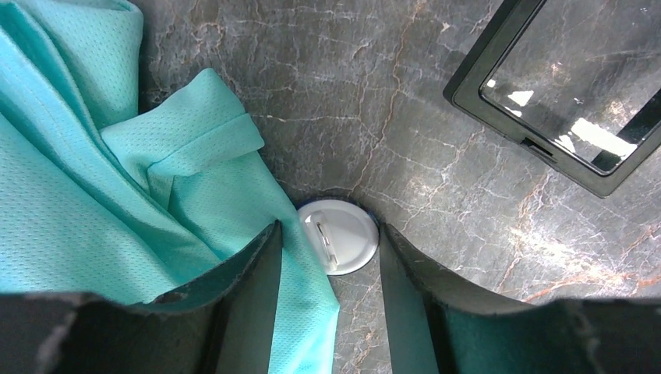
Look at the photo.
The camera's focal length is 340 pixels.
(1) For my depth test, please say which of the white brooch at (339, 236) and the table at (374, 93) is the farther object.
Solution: the white brooch
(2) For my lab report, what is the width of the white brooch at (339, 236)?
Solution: 0.030 metres
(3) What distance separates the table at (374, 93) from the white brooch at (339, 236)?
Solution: 0.064 metres
